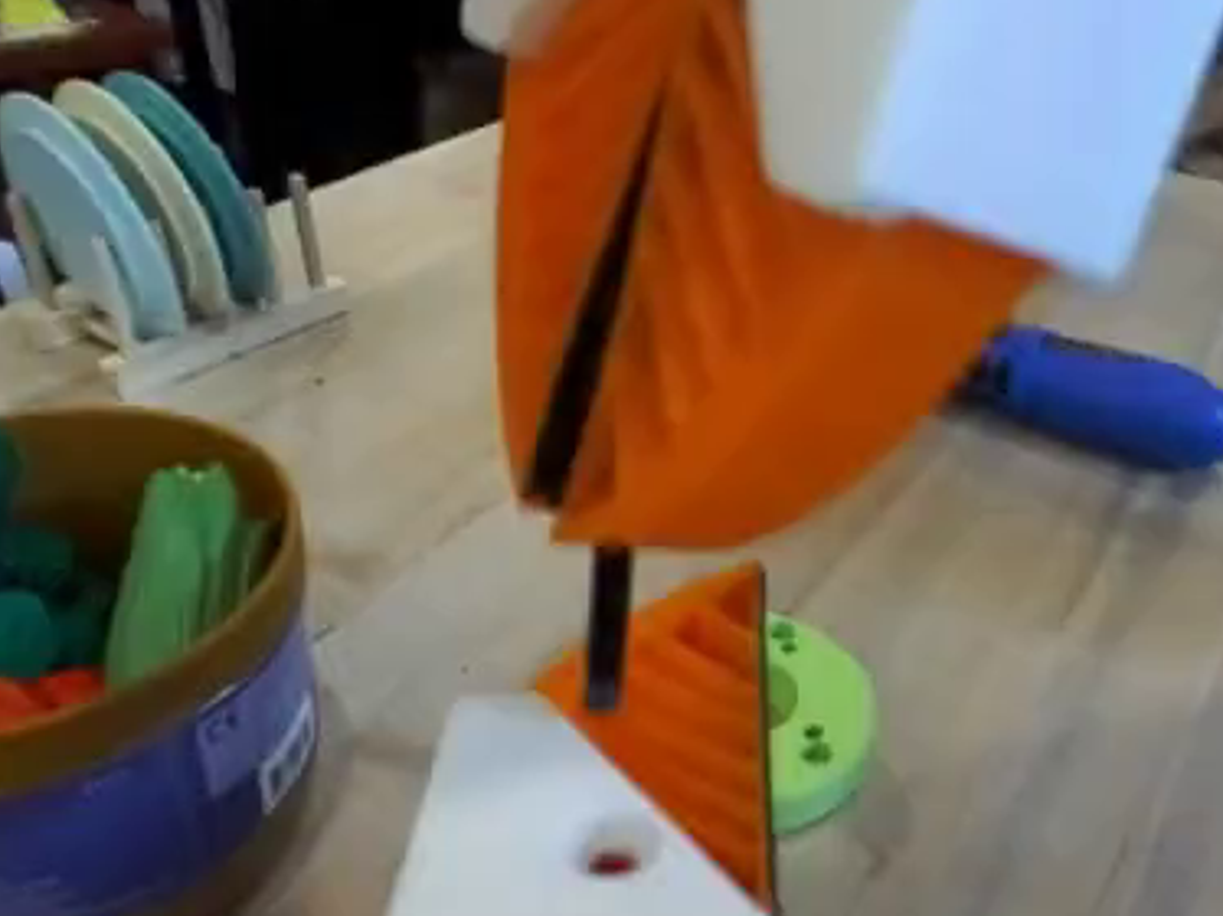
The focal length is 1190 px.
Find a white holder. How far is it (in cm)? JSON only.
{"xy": [142, 364], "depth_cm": 54.1}
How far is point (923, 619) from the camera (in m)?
0.454
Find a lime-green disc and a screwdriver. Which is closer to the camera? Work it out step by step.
Lime-green disc: at (819, 685), depth ≈ 38.8 cm
Screwdriver: at (1110, 400), depth ≈ 53.4 cm
Compare the depths: 38.8 < 53.4
Closer: lime-green disc
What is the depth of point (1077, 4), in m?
0.085
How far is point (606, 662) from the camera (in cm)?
18.0
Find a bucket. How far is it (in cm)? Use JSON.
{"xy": [40, 845], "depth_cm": 26.5}
